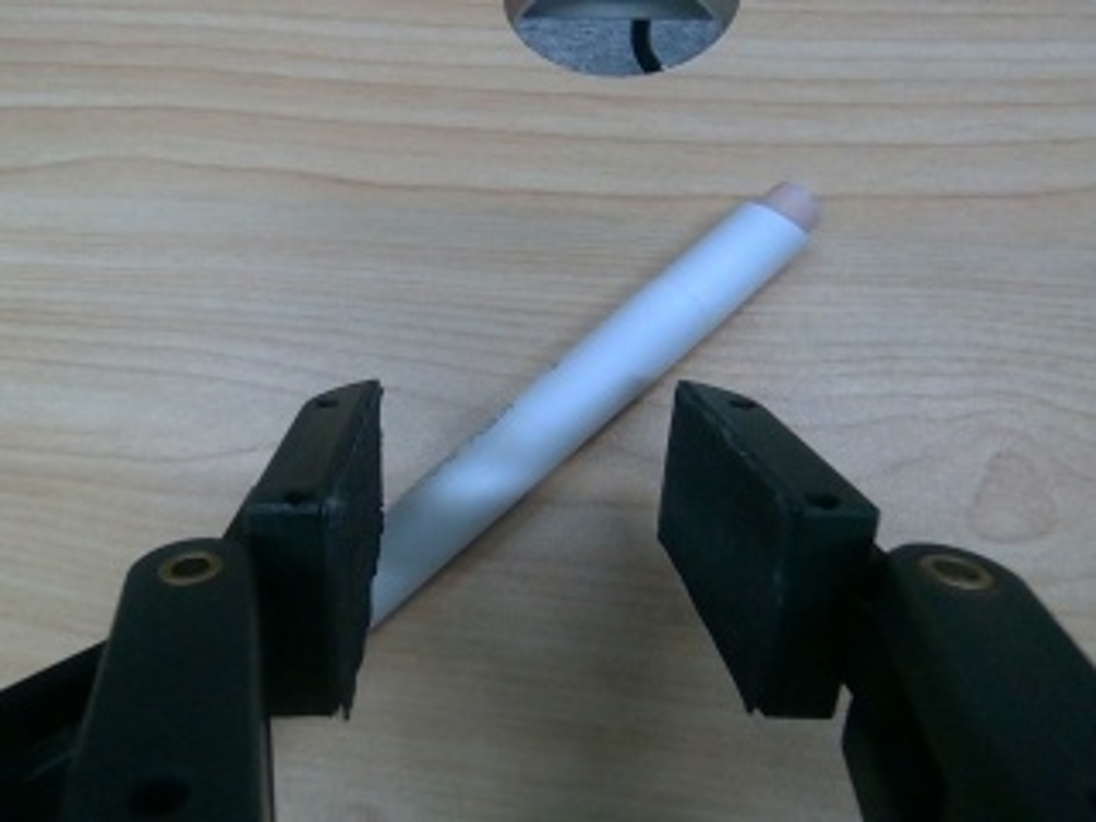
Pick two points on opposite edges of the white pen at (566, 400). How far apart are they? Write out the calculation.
Physical size ≈ 1.2 cm
Edge pixels: (544, 375), (594, 432)
Size in pixels = √((594 - 544)² + (432 - 375)²) = 76 px
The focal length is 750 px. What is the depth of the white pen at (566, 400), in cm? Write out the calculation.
Depth = focal length × physical size / size in pixels = 750 × 1.2 / 76 = 11.8 cm
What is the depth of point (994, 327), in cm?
12.3
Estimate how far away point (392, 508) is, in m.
0.116
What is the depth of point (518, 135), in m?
0.148
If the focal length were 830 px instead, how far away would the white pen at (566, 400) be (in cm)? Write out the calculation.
Depth = focal length × physical size / size in pixels = 830 × 1.2 / 76 = 13.1 cm
